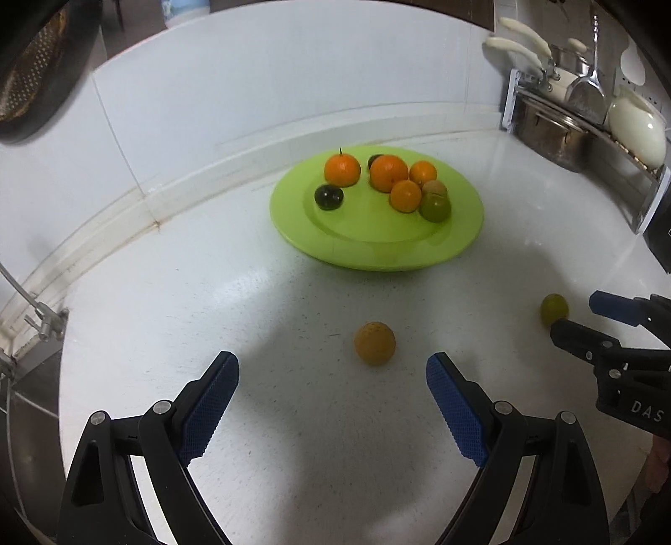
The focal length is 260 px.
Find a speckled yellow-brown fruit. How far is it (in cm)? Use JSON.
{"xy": [373, 341], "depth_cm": 14.7}
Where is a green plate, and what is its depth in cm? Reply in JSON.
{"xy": [364, 235], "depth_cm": 22.2}
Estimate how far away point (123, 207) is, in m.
0.25
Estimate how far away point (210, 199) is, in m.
0.30
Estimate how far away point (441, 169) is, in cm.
26.5
